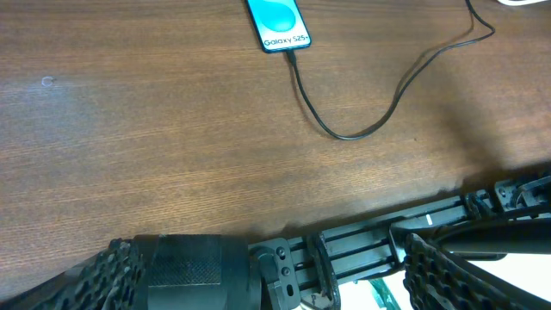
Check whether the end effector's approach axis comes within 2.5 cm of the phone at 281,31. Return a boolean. false
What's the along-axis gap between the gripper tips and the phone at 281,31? 37.0 cm
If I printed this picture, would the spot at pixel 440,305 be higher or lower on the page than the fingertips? lower
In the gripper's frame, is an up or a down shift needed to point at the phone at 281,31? up
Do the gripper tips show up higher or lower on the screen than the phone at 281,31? lower
